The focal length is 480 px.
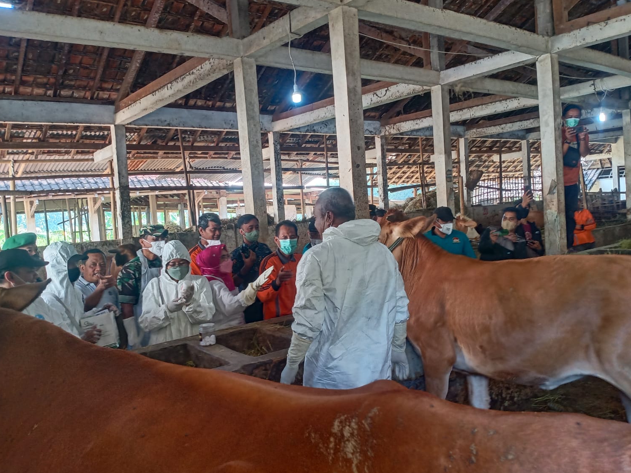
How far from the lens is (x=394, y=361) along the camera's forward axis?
3369 millimetres

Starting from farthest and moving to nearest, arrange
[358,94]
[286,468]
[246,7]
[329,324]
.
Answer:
[246,7] → [358,94] → [329,324] → [286,468]

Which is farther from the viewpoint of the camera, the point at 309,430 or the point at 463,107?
the point at 463,107

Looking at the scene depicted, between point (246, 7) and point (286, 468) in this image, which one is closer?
point (286, 468)

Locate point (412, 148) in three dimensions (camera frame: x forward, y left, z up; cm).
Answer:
(1755, -355, 325)

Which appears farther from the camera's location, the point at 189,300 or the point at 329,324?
the point at 189,300

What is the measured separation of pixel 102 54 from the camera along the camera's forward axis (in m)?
8.67

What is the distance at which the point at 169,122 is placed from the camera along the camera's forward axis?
35.1 feet

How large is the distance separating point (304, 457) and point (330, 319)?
165 cm

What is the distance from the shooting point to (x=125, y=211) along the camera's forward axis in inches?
421

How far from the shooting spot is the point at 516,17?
1104 cm

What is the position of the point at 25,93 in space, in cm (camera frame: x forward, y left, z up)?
(900, 548, 271)

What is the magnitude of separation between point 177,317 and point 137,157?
10.1 metres

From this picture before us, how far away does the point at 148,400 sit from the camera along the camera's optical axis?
1.50 meters

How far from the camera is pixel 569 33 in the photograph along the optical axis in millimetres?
7823

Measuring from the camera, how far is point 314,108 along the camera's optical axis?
1092cm

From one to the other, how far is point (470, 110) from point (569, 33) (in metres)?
5.10

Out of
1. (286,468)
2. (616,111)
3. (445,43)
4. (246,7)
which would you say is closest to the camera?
(286,468)

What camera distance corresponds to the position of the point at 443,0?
9.61 metres

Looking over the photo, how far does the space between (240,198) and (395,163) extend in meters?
7.00

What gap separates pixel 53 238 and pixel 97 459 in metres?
19.1

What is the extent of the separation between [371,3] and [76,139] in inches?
351

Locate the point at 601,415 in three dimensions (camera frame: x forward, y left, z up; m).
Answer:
(4.24, -2.52, -1.58)
